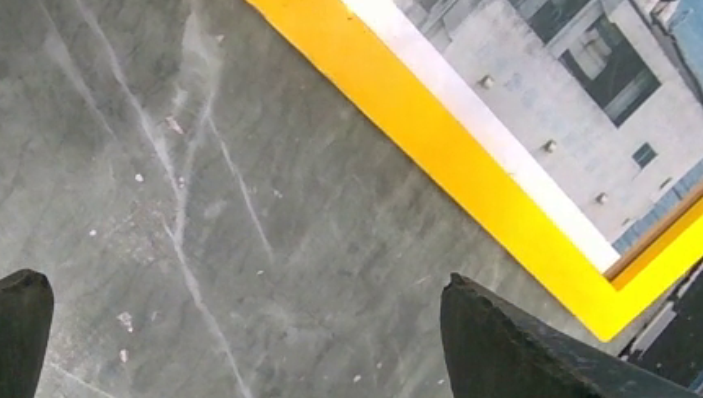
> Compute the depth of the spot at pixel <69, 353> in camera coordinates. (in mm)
Roughly 223 millimetres from the viewpoint.
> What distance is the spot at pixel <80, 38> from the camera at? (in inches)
The depth is 8.0 inches.
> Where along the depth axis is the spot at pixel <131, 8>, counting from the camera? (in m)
Approximately 0.208 metres.
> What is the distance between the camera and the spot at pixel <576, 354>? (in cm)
It's about 10.4 centimetres away.
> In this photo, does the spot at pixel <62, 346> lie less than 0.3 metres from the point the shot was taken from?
Yes.
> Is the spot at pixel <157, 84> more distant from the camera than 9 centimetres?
Yes.
